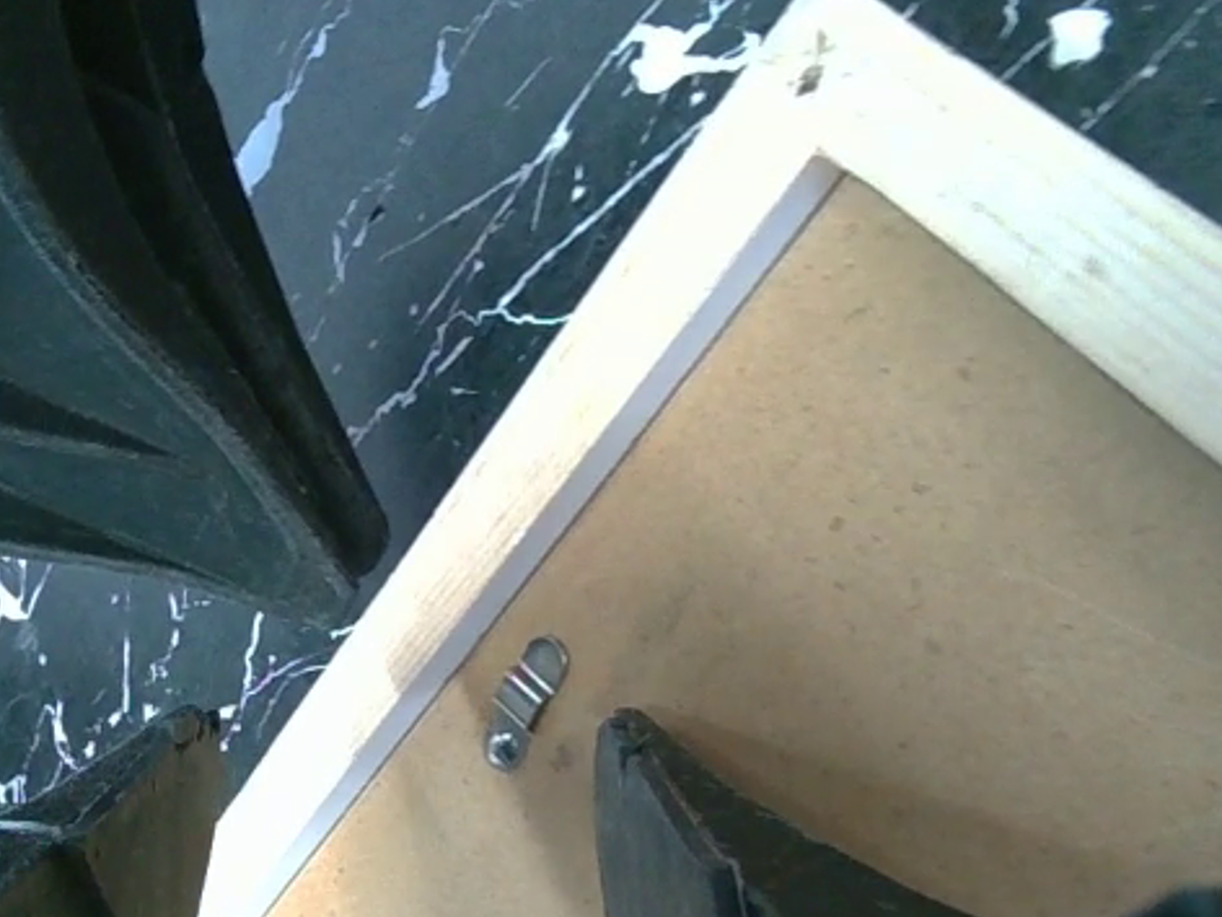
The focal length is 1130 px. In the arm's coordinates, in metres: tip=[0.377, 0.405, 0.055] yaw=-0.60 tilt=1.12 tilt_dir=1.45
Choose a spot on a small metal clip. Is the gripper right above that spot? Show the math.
Small metal clip: at (534, 677)
Going straight down, the gripper lands at: (519, 721)
Gap right in the picture ≈ 0.003 m
Gap up in the picture ≈ 0.007 m
Picture right, in the arm's axes = (cos(yaw), sin(yaw)) = (cos(-0.60), sin(-0.60)) = (0.825, -0.565)
Picture up, in the arm's axes = (-sin(yaw), cos(yaw)) = (0.565, 0.825)
Move = gap right × picture right + gap up × picture up = 0.003 × (0.825, -0.565) + 0.007 × (0.565, 0.825) = (0.006, 0.004) m
Target = tip + move = (0.377, 0.405) + (0.006, 0.004) = (0.383, 0.409) m
Length of the move = √(0.006² + 0.004²) = 0.007 m
Lined up (within 0.02 m)? 0.007 < 0.02, so yes
